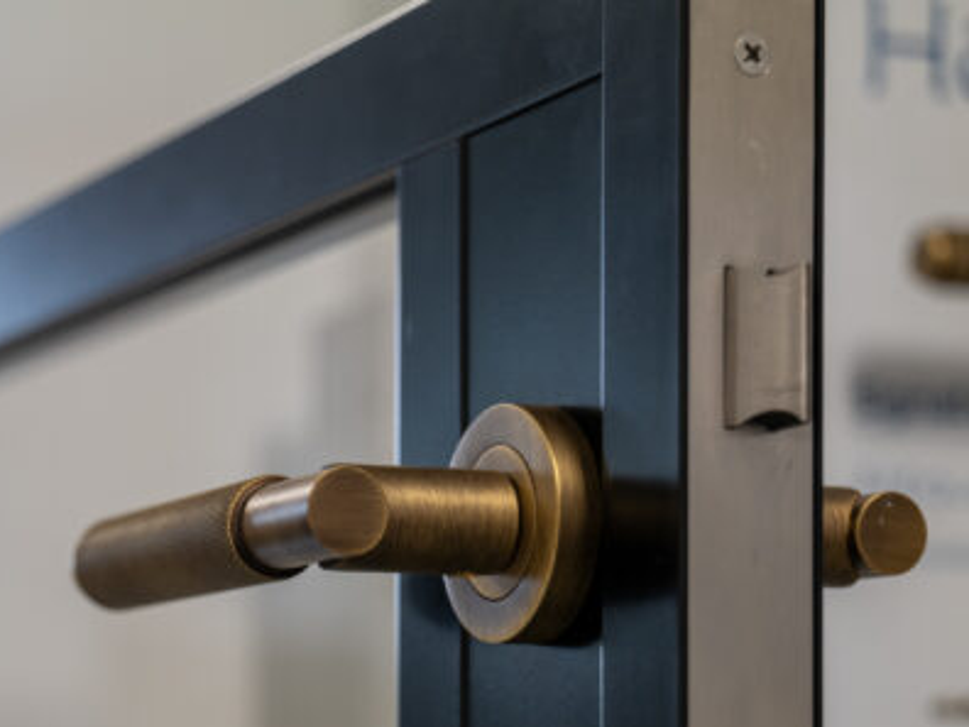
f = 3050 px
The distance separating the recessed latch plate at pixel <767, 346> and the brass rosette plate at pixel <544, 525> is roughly 65 mm.
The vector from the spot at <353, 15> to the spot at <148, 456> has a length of 230 mm.
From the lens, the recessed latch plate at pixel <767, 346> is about 631 mm away.
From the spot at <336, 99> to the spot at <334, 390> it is 107 mm.
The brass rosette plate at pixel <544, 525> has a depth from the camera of 663 mm.
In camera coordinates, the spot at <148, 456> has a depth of 987 mm.
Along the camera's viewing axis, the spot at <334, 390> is 863 mm out.
